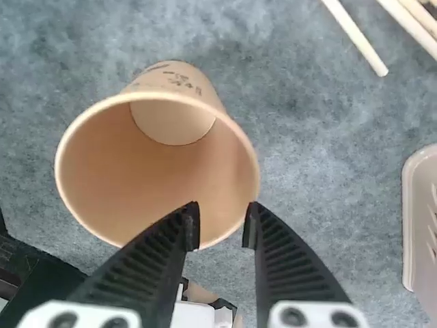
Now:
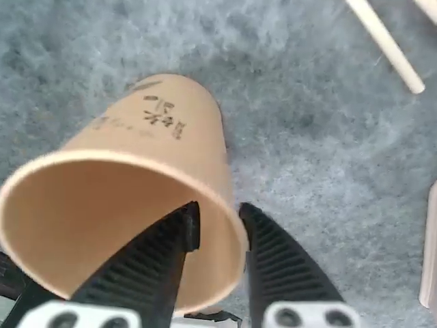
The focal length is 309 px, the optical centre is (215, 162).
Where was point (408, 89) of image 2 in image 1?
[374, 72]
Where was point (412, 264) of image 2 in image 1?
[393, 245]
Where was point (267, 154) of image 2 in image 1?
[257, 134]
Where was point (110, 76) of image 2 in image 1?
[122, 63]
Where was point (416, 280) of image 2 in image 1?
[398, 262]
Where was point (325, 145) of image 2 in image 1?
[308, 125]
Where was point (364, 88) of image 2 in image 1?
[338, 74]
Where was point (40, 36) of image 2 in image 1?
[66, 26]
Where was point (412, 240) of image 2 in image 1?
[392, 220]
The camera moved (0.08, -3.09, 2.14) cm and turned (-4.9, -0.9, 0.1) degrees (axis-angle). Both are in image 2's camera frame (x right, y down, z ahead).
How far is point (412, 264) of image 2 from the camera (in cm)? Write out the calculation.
Match in image 1: (393, 245)
Lens distortion: small
Without the rotation = (393, 245) rotated by (4.9, 0.9, -0.1) degrees = (396, 218)
Parallax in y = 218 - 264 = -46 px
Pixels from centre = 218 - 162 = 56 px
Depth = (focal length * move down - pixels from centre * move ahead) / parallax = (309 * (-3.09) - 56 * 2.14) / (-46) = (-954.81 - 119.84) / (-46) = -1074.65 / (-46) = 23.4 cm
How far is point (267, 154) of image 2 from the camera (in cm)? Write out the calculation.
Match in image 1: (257, 134)
Lens distortion: small
Without the rotation = (257, 134) rotated by (4.9, 0.9, -0.1) degrees = (262, 107)
Parallax in y = 107 - 154 = -47 px
Pixels from centre = 107 - 162 = -55 px
Depth = (focal length * move down - pixels from centre * move ahead) / parallax = (309 * (-3.09) - (-55) * 2.14) / (-47) = (-954.81 - (-117.7)) / (-47) = -837.11 / (-47) = 17.8 cm
